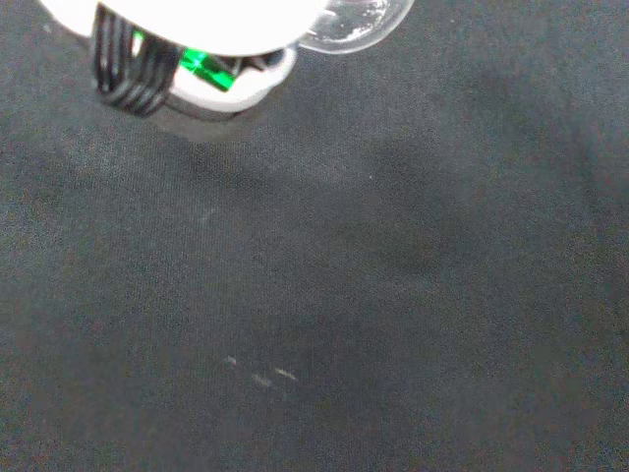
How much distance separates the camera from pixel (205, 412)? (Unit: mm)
Roughly 154 mm.
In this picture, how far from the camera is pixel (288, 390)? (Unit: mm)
It's 158 mm away.
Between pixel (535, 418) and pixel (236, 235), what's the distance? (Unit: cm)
Just about 9.6 cm.
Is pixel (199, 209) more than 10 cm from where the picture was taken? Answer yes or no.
yes
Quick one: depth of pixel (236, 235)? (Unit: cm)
It's roughly 17.2 cm from the lens.
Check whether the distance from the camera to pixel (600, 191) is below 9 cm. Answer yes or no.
no
